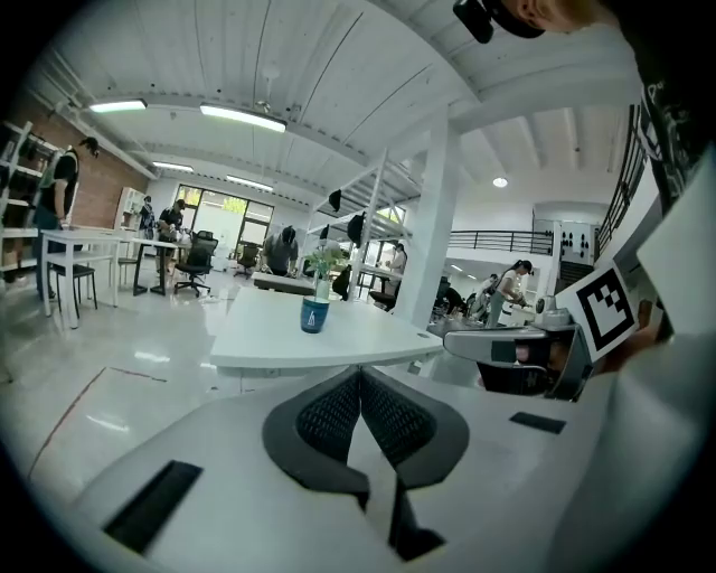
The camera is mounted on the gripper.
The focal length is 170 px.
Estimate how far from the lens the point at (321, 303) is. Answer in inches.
About 18.8 in from the camera.
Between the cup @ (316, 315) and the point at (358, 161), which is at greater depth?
I'd go with the point at (358, 161).
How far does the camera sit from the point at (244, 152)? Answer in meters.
About 2.967 m.
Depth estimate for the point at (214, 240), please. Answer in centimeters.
That's 283.3 cm.
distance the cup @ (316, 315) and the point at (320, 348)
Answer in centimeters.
About 9.5 cm apart.
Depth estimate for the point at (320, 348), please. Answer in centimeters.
Looks like 42.6 cm.
